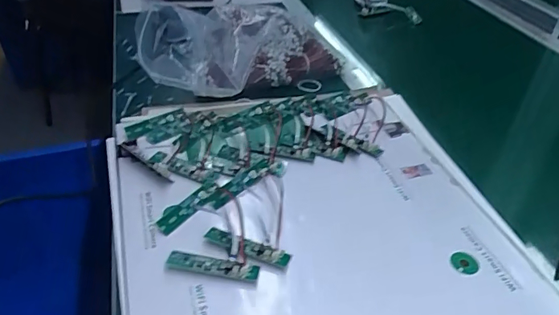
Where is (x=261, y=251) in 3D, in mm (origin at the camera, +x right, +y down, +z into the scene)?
(-17, 86, 421)

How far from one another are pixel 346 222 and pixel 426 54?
28.15 inches

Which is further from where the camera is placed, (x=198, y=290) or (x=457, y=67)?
(x=457, y=67)

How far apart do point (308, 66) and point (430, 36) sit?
441 millimetres

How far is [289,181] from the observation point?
51.9cm

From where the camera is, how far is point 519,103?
101.2 cm

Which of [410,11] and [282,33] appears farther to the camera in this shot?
[410,11]

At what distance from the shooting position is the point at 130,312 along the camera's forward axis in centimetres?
37.1

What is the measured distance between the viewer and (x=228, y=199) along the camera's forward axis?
47.3 cm

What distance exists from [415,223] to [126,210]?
0.29 metres

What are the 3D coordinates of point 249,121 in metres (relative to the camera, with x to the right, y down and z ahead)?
(-0.038, -0.045, 0.574)

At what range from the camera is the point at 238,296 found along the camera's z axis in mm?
392

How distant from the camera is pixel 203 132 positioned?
556 millimetres

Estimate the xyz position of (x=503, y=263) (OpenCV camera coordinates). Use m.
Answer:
(0.211, 0.099, 0.430)

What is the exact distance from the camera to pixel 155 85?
63.2cm

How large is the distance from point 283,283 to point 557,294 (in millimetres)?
243

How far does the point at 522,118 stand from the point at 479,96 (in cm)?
12.8

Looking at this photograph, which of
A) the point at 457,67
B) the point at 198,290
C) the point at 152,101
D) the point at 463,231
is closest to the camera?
the point at 198,290

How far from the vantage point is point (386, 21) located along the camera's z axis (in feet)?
3.34

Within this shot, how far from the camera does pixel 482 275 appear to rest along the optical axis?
421 mm

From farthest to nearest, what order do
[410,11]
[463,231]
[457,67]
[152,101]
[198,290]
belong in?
1. [457,67]
2. [410,11]
3. [152,101]
4. [463,231]
5. [198,290]

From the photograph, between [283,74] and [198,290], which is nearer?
[198,290]

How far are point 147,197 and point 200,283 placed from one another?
12.3cm
